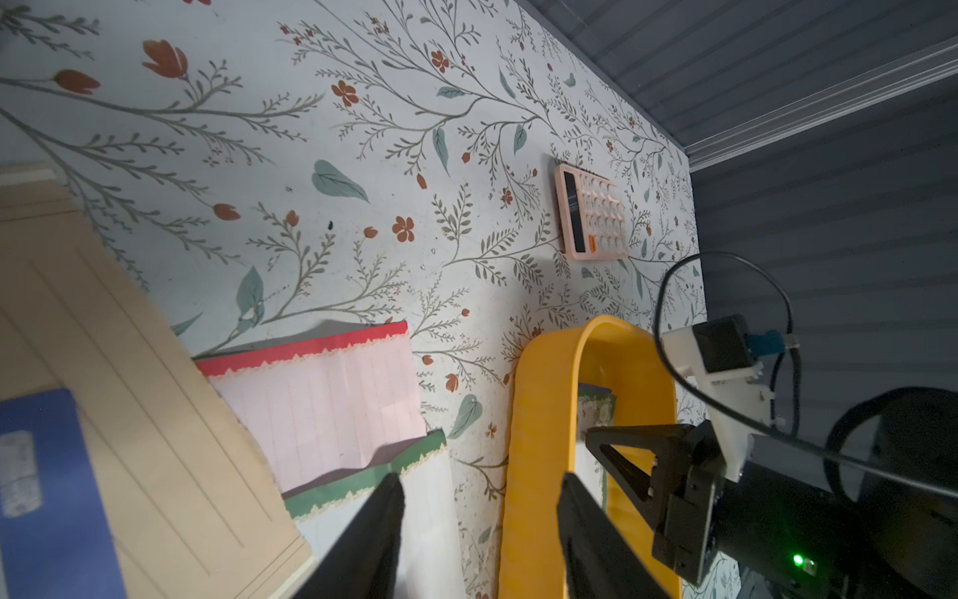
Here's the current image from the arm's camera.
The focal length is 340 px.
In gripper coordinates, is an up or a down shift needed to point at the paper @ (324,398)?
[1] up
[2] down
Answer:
[2] down
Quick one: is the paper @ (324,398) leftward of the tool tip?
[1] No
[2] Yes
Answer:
[2] Yes
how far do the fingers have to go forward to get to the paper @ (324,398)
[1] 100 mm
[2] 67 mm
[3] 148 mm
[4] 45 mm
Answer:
[2] 67 mm
